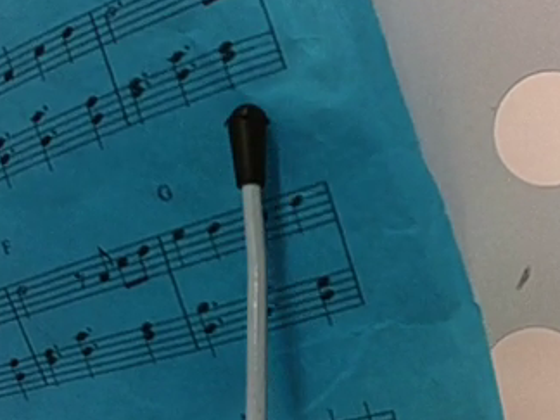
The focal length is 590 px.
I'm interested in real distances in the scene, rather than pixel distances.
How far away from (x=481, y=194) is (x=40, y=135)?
0.079 m

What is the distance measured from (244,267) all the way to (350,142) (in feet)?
0.089

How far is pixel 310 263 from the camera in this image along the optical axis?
9.6cm

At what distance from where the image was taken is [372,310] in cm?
9.4

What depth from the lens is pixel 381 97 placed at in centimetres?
9.3

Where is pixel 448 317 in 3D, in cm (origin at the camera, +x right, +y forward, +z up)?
(2.7, 9.2, -1.7)

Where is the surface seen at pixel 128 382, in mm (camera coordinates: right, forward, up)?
(-29, 107, -33)

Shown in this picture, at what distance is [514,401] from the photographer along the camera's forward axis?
92 millimetres

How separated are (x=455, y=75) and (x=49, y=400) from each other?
10.2 centimetres

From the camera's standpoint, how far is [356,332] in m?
0.095

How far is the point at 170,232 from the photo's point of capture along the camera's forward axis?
0.333ft

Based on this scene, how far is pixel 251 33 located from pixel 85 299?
57 millimetres

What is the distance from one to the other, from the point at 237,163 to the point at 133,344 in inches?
1.59

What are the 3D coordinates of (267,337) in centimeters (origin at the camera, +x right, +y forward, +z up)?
(-0.2, 9.0, -2.0)

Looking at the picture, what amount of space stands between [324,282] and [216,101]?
1.35 inches

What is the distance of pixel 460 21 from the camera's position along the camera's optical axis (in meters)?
0.104

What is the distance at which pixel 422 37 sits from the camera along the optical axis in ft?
0.352

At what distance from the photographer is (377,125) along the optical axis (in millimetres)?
93
